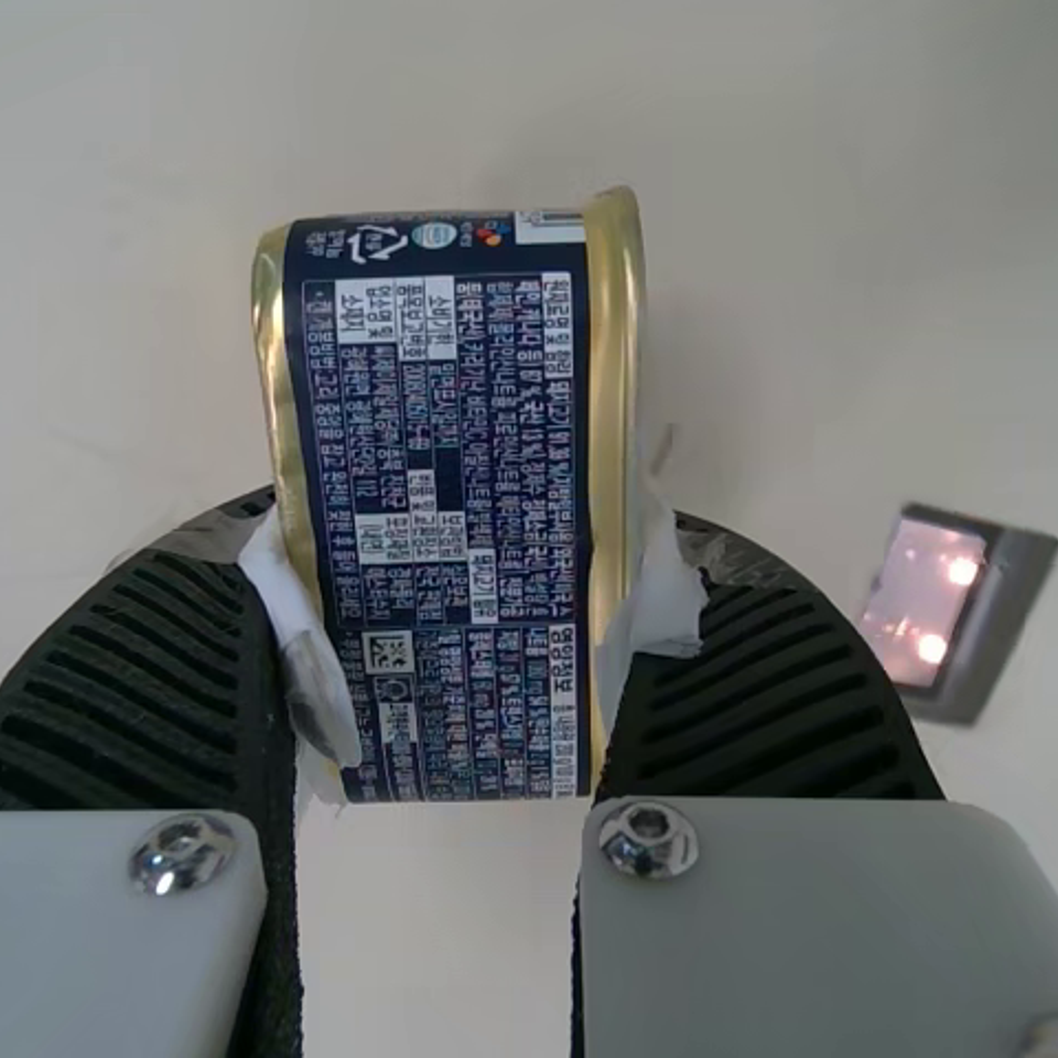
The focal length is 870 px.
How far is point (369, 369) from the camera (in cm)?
9.8
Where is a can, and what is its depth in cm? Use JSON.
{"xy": [455, 422], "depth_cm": 10.0}
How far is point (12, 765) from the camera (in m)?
0.075
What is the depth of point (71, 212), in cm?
17.5
